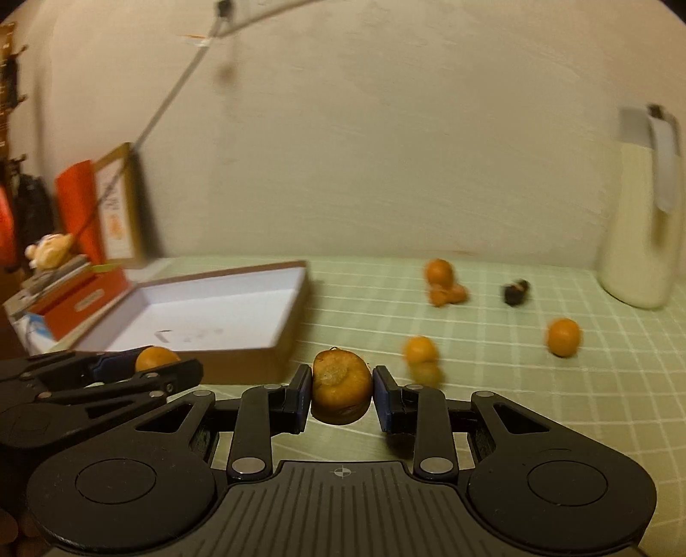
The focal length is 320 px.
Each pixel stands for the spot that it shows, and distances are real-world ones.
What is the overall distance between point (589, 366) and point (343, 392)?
0.279 meters

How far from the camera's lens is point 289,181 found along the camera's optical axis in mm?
571

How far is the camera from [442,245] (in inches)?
20.59

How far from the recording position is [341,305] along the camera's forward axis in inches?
16.89

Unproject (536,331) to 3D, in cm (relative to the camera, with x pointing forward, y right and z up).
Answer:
(31.3, 21.9, -4.0)

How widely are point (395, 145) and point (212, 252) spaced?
19.37 inches

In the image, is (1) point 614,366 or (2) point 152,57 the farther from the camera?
(2) point 152,57

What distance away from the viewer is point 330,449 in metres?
0.229

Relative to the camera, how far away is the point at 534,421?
2.74 inches

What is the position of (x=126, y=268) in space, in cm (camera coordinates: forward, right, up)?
(77.7, -62.5, 8.1)

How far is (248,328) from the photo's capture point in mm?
403

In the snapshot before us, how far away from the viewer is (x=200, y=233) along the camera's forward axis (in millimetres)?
719

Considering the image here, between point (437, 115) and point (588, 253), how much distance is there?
0.336 metres

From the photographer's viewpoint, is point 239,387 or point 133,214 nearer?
point 239,387

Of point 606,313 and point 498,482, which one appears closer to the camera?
point 498,482

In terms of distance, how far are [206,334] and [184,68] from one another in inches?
23.26

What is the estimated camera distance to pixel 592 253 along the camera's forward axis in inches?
16.30

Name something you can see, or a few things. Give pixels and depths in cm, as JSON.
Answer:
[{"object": "brownish-orange fruit", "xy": [341, 386], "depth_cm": 12.5}, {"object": "box", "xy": [202, 315], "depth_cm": 45.0}]
